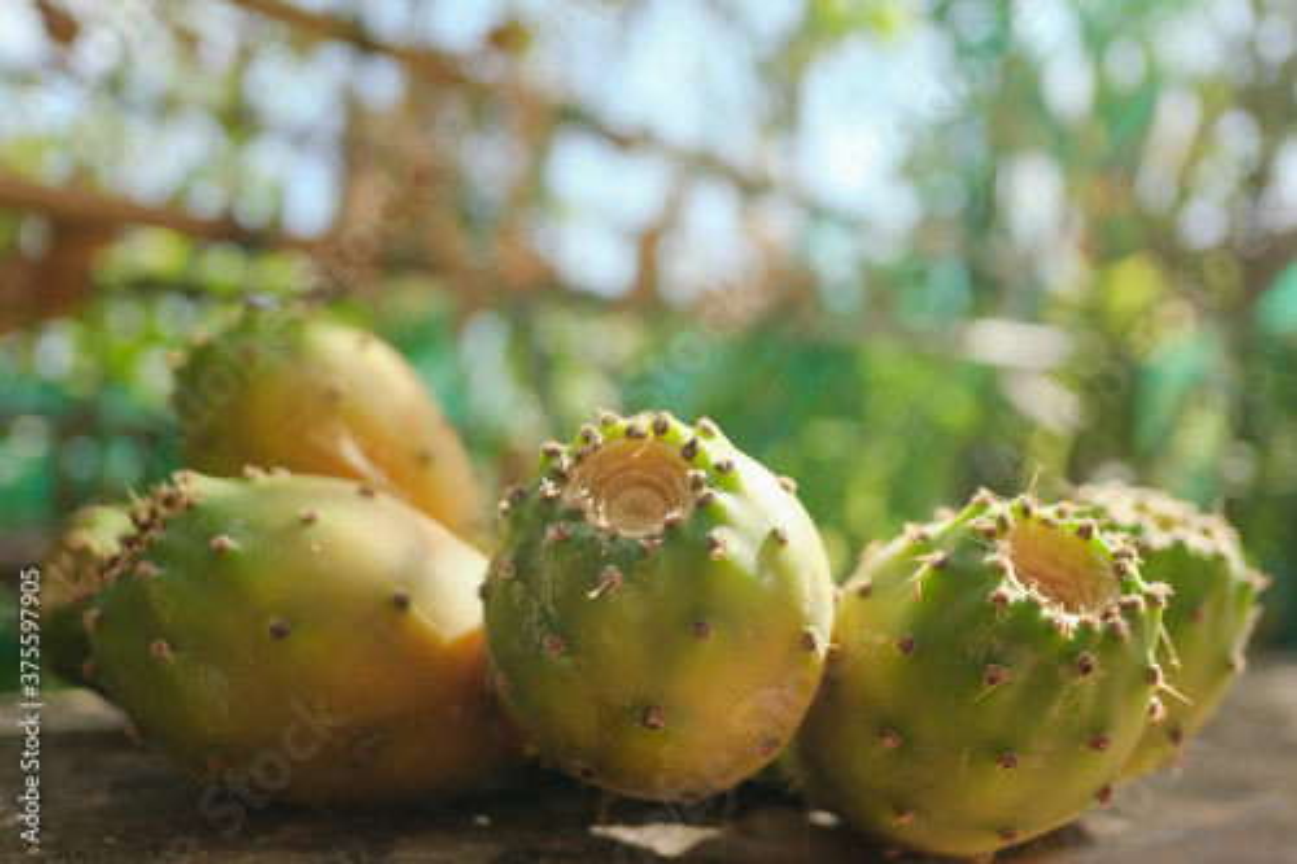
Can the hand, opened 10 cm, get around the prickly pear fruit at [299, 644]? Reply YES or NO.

YES.

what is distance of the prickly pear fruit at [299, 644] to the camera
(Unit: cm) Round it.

About 27 cm.

